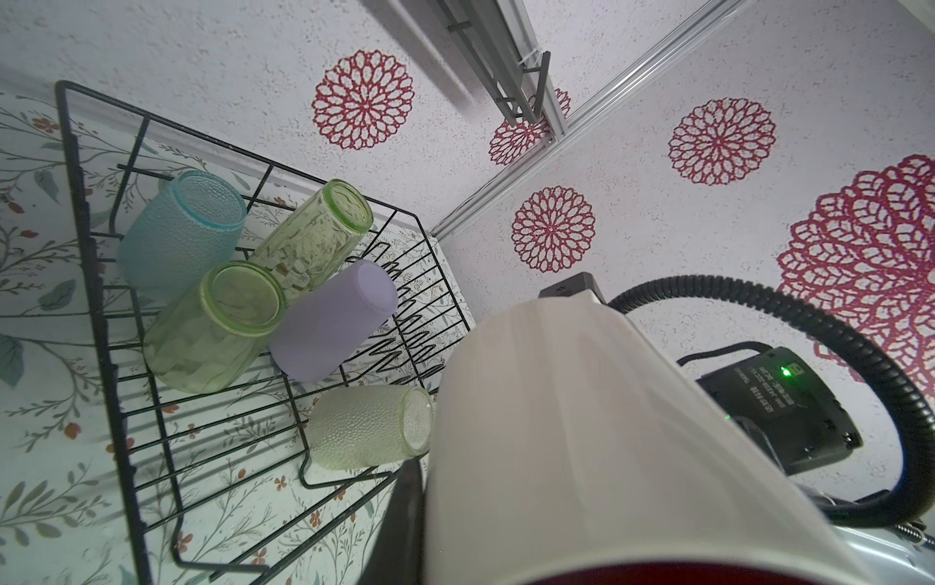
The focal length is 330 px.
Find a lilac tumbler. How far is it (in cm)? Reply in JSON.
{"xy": [329, 321], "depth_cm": 31.8}
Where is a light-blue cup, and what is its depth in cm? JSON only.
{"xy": [183, 236], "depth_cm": 25.4}
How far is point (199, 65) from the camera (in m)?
0.388
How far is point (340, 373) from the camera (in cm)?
44.4
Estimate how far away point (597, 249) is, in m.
0.787
